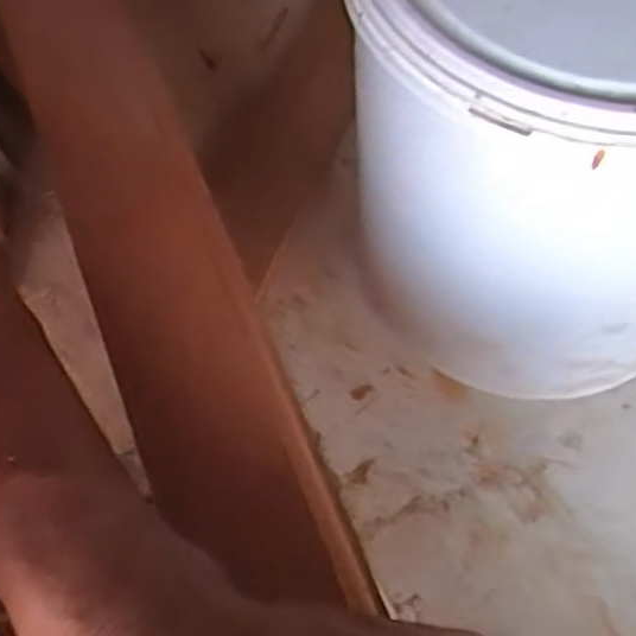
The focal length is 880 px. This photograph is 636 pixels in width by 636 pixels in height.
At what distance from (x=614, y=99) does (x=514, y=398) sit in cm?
19.1

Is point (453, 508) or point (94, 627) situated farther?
point (453, 508)

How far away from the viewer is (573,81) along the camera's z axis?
0.246m

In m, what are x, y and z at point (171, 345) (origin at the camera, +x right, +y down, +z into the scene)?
(-0.050, 0.009, 0.304)

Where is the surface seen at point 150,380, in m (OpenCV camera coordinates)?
(-0.056, 0.021, 0.297)

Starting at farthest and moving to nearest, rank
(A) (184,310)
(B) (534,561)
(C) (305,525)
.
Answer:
(B) (534,561) → (A) (184,310) → (C) (305,525)

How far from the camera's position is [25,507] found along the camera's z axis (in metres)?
0.229

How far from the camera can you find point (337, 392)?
41.5 centimetres

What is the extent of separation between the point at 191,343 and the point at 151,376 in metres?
0.018

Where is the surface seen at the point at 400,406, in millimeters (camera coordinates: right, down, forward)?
(39, 41, 410)

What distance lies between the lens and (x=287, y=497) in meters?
0.279

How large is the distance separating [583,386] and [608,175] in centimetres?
16.2

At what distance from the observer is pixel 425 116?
0.275m

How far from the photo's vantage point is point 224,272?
1.053 feet

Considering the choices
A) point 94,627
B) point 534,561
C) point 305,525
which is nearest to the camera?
point 94,627

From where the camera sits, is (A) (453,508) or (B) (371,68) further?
(A) (453,508)

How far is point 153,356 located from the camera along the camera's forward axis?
30.2cm

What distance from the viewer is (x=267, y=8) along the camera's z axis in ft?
1.751

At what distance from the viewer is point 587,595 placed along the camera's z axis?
0.364 m

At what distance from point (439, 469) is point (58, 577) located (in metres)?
0.212

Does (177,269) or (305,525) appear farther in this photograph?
(177,269)

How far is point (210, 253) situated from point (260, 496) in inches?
3.71

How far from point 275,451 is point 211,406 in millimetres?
26
